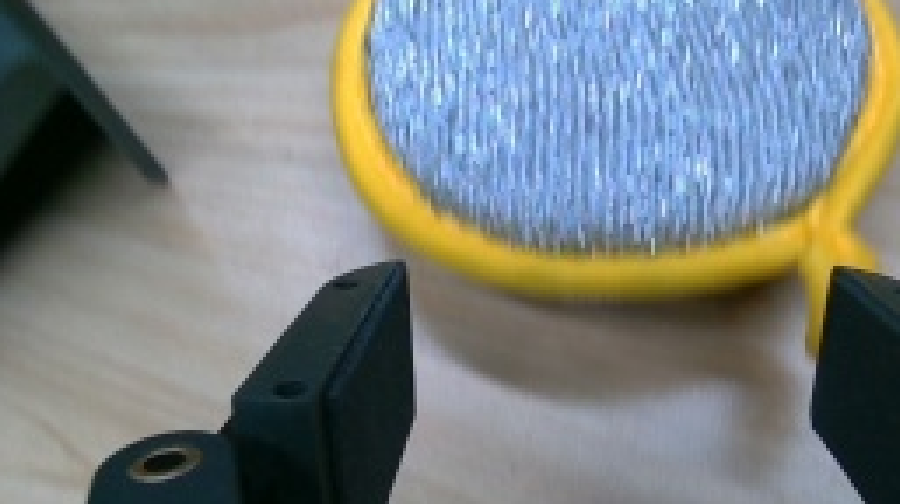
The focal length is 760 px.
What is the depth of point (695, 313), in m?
0.15
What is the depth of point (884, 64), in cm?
14.8
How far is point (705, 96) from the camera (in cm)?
14.1
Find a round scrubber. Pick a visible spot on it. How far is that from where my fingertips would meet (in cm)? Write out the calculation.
Where the fingertips would meet: at (612, 338), depth ≈ 11.2 cm
Round scrubber: at (621, 71), depth ≈ 14.5 cm
Ahead = object depth − fingertip depth = 14.5 − 11.2 = 3.3 cm
Right of the fingertips ≈ 0.4 cm
Down from the fingertips ≈ -4.9 cm
Straight-line distance = √(ahead² + right² + down²) = √(3.3² + 0.4² + (-4.9)²) = 5.9 cm
